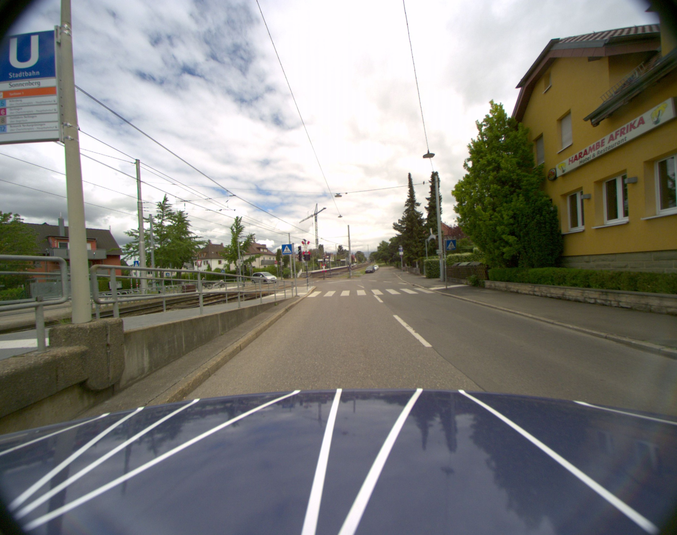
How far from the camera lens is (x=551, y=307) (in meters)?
8.04

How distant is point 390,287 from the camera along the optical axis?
1920cm

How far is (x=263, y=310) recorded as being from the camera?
8.13 metres

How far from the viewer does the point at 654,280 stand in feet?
20.4

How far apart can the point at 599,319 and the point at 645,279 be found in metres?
1.77

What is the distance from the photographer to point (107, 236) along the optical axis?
37.0 meters

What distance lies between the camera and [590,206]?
8.45 meters

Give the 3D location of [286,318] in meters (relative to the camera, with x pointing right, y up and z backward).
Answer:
(-1.90, -1.71, -8.46)

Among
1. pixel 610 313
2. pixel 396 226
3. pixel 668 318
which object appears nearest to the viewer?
pixel 668 318

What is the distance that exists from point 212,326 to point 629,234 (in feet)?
38.7

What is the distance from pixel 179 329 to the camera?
13.7 ft

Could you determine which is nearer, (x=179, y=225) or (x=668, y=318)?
(x=668, y=318)

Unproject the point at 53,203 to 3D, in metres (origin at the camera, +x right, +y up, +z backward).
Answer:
(-2.92, 0.68, -2.42)

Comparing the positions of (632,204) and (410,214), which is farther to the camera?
(410,214)

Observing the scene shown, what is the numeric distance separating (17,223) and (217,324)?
3141 centimetres

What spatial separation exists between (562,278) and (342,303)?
339 inches

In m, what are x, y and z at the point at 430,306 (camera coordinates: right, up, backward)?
(3.64, -1.48, -9.60)

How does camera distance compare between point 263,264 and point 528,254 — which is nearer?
point 528,254

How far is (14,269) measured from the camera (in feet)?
67.0

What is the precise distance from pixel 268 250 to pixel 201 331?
2947 inches

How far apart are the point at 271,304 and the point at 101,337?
6.79m

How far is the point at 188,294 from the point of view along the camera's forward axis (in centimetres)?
1904

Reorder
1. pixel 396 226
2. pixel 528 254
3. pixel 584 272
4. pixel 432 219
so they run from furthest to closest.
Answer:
pixel 396 226 → pixel 432 219 → pixel 528 254 → pixel 584 272
